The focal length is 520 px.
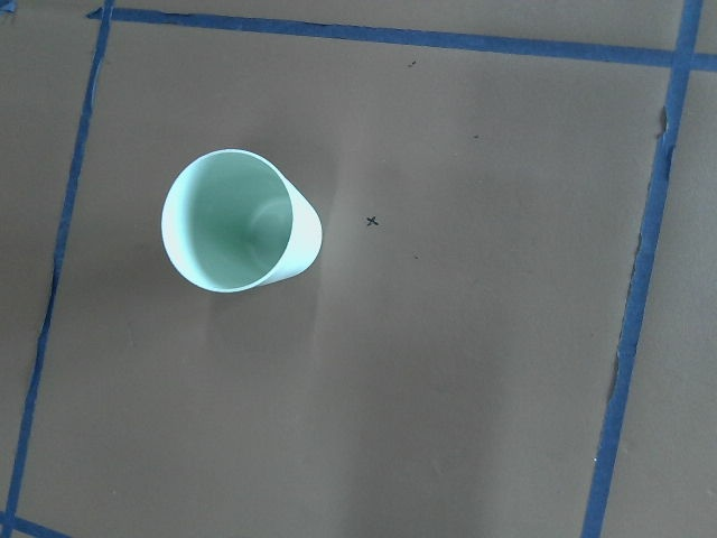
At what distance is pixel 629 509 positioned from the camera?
29.8 cm

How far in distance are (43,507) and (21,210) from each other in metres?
0.227

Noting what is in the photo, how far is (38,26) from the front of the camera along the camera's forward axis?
16.08 inches

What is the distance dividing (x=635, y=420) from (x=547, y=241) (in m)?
0.115

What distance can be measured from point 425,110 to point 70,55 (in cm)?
28.2

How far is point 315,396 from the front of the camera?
0.343 m

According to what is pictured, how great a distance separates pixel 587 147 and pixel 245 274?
0.734ft

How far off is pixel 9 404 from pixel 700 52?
0.531 m

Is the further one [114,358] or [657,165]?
[114,358]

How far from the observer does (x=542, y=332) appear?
0.313 meters

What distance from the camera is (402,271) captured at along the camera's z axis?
1.094ft

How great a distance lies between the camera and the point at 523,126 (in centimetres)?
32.0

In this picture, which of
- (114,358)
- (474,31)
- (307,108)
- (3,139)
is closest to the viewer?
(474,31)

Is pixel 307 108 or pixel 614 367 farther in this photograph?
pixel 307 108

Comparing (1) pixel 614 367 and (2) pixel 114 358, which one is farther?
(2) pixel 114 358

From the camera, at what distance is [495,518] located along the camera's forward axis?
1.030 feet

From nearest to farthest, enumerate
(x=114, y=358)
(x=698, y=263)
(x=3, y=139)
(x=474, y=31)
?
(x=698, y=263) < (x=474, y=31) < (x=114, y=358) < (x=3, y=139)

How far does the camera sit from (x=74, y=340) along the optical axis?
38.7 centimetres

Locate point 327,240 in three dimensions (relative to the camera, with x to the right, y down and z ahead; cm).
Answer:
(-2.2, -1.8, 34.6)

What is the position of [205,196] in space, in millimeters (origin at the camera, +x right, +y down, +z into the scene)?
(-91, -41, 304)

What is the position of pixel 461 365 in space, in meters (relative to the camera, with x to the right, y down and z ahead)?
(0.063, 0.061, 0.323)

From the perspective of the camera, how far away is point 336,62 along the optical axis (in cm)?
35.0
